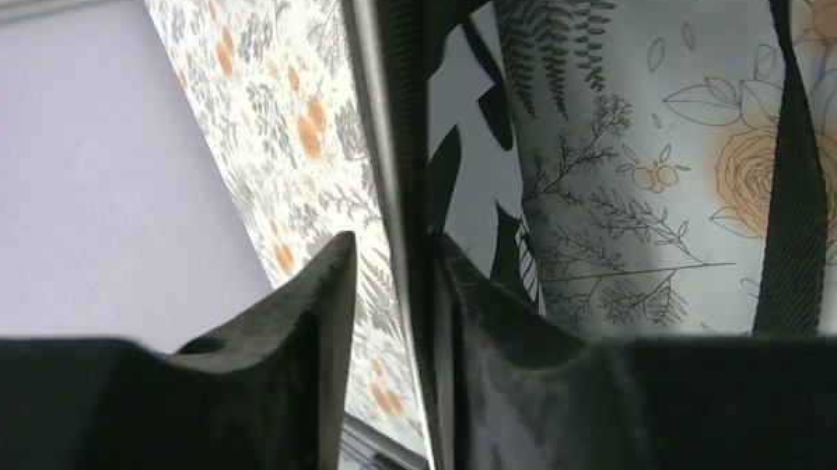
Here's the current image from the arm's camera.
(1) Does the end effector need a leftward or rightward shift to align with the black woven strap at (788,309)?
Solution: Easy: right.
